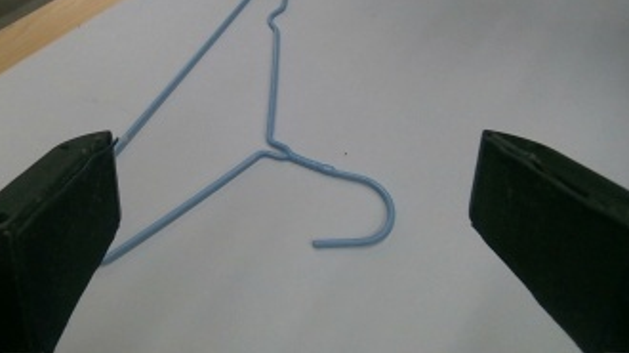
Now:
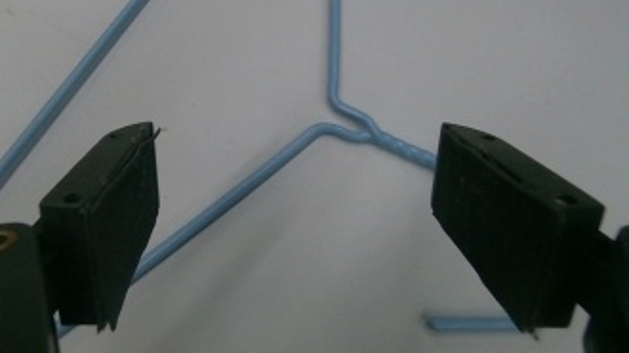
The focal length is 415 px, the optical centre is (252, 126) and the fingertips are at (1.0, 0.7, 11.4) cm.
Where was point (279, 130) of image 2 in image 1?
[238, 156]
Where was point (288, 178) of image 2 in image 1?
[241, 180]
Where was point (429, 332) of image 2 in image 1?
[313, 248]
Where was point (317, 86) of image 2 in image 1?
[261, 131]
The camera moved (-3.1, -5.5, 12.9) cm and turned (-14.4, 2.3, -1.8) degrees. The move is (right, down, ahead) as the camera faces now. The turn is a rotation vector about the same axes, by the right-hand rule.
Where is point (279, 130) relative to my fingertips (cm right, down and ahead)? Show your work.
In image 1: (238, 156)
Lens distortion: small
Without the rotation = (238, 156) rotated by (14.4, -2.3, 1.8) degrees = (222, 50)
Shift in y = 50 − 130 = -80 px
Pixels from centre = 50 − 126 = -76 px
Depth = (focal length × move down − pixels from centre × move ahead) / shift = (415 × (-5.5) − (-76) × 12.9) / (-80) = (-2282.5 − (-980.4)) / (-80) = -1302.1 / (-80) = 16.3 cm
Right of the camera = (x − centre x) × depth / focal length = (279 − 252) × 16.3 / 415 = 1.1 cm
Down from the camera = (y − centre y) × depth / focal length = (130 − 126) × 16.3 / 415 = 0.2 cm
Offset = (right, down, depth) − fingertips = (1.1, 0.2, 16.3) − (1.0, 0.7, 11.4) = (0.1, -0.5, 4.9) cm
Between the fingers? no
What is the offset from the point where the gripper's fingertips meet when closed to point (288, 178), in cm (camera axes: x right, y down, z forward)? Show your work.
In image 1: (241, 180)
Lens distortion: small
Without the rotation = (241, 180) rotated by (14.4, -2.3, 1.8) degrees = (224, 75)
Shift in y = 75 − 178 = -103 px
Pixels from centre = 75 − 126 = -51 px
Depth = (focal length × move down − pixels from centre × move ahead) / shift = (415 × (-5.5) − (-51) × 12.9) / (-103) = (-2282.5 − (-657.9)) / (-103) = -1624.6 / (-103) = 15.8 cm
Right of the camera = (x − centre x) × depth / focal length = (288 − 252) × 15.8 / 415 = 1.4 cm
Down from the camera = (y − centre y) × depth / focal length = (178 − 126) × 15.8 / 415 = 2.0 cm
Offset = (right, down, depth) − fingertips = (1.4, 2.0, 15.8) − (1.0, 0.7, 11.4) = (0.4, 1.3, 4.4) cm
Between the fingers? no
